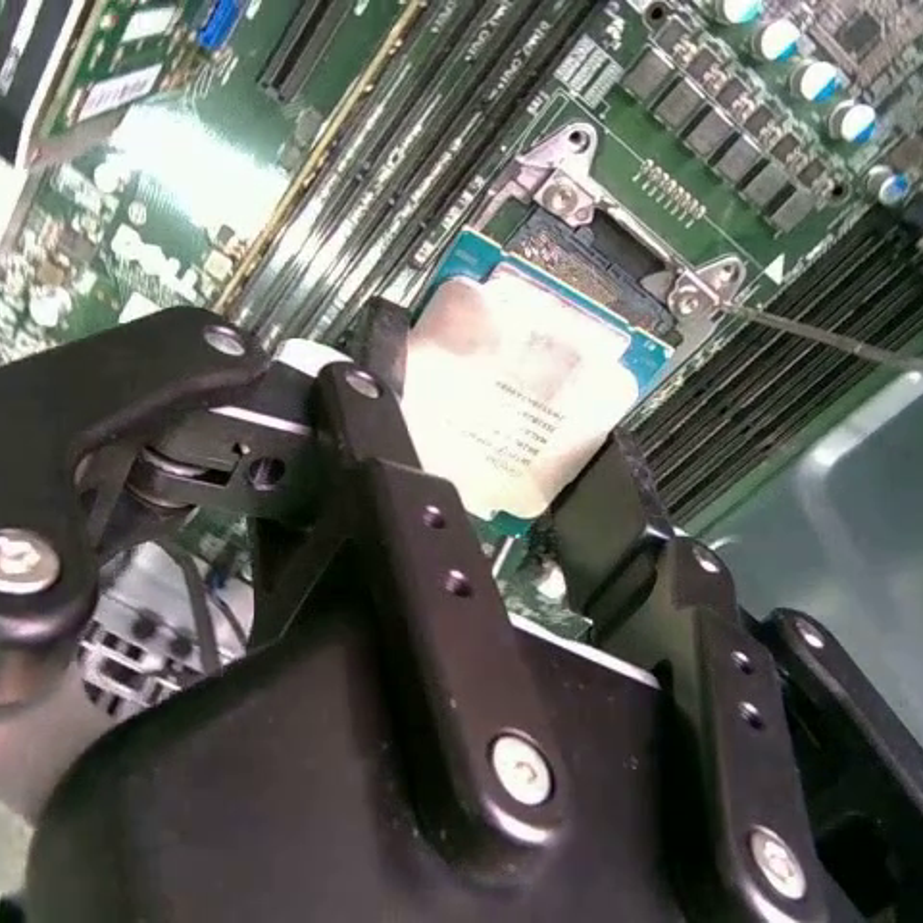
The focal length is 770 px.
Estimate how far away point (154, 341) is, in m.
0.100
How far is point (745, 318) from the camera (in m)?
0.218
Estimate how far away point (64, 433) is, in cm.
7.8
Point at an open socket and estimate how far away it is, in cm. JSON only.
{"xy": [600, 250], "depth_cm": 20.7}
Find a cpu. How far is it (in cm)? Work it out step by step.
Position in the image: (533, 395)
Endpoints: (410, 331), (597, 445)
Apparent span = √((597 - 410)² + (445 - 331)²) = 219 px
Real span ≈ 4.4 cm
Depth = focal length × real span / apparent span = 770 × 4.4 / 219 = 15.5 cm
